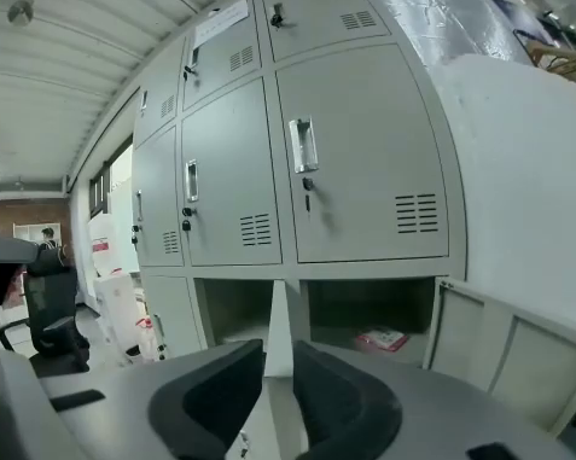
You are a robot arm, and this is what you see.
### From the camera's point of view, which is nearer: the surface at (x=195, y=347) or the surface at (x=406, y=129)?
The surface at (x=406, y=129).

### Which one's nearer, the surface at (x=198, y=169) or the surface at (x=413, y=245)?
The nearer one is the surface at (x=413, y=245).

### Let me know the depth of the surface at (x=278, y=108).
Maybe 13.5 inches.

